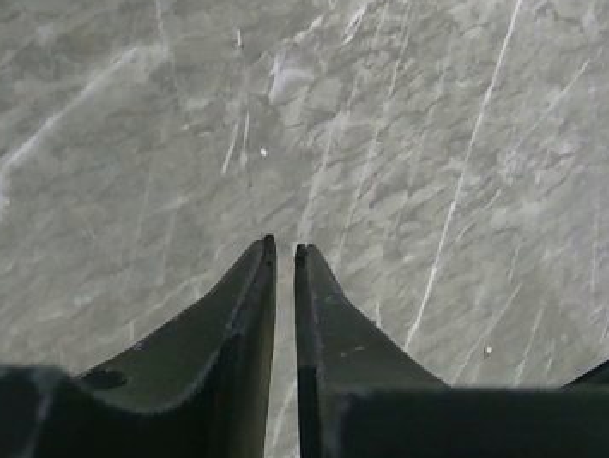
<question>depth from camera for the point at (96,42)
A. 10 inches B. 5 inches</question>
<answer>A</answer>
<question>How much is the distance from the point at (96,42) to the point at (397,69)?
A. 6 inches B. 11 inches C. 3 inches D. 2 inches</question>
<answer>A</answer>
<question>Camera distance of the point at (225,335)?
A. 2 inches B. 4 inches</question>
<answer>B</answer>
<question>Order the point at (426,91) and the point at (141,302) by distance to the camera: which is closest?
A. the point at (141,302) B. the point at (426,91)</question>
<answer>A</answer>
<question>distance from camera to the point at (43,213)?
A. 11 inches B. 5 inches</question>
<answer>A</answer>
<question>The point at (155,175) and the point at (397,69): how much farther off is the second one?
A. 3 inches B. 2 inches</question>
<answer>B</answer>
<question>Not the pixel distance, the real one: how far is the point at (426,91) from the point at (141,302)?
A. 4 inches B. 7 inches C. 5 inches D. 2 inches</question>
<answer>B</answer>
